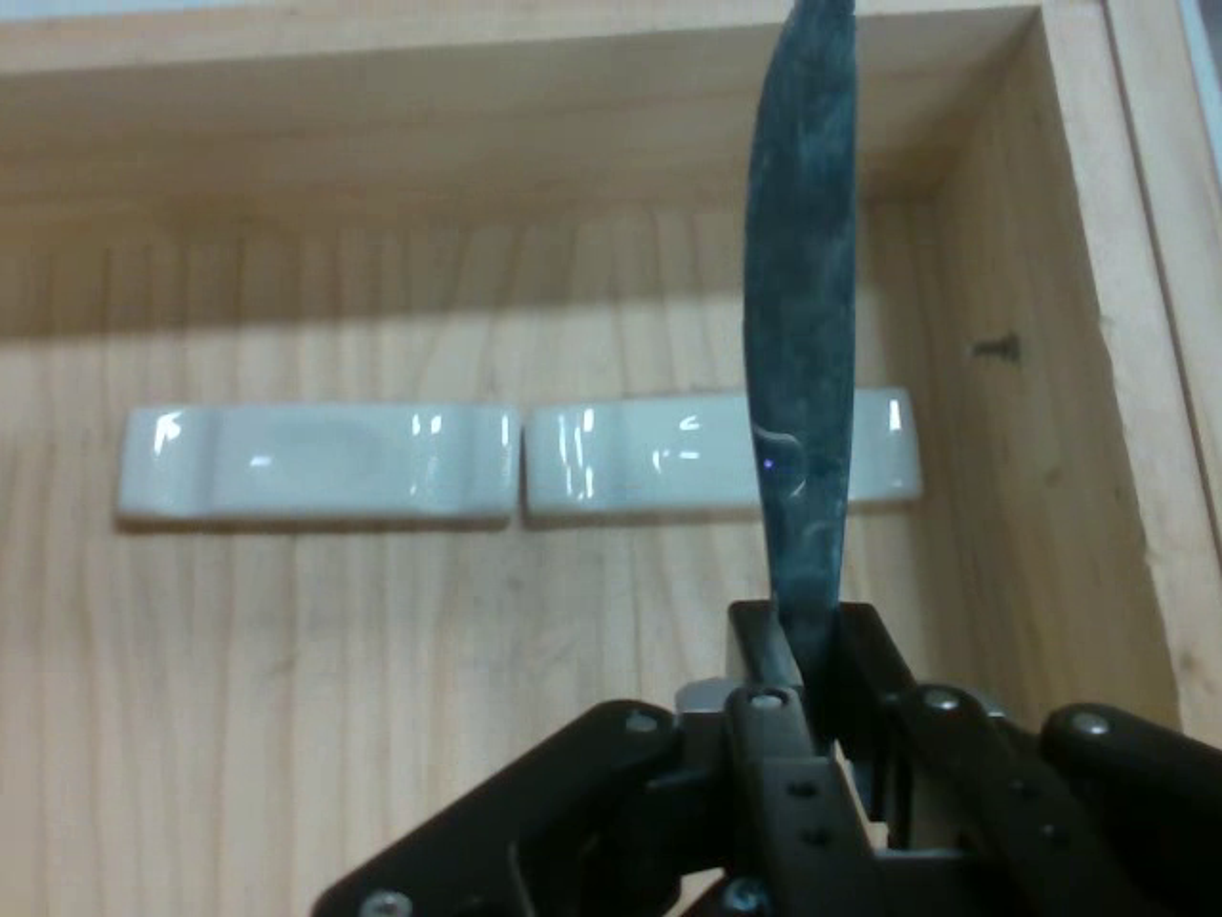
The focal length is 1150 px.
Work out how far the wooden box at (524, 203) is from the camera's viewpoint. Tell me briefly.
The distance between the lens and the wooden box at (524, 203) is 14.0 inches.

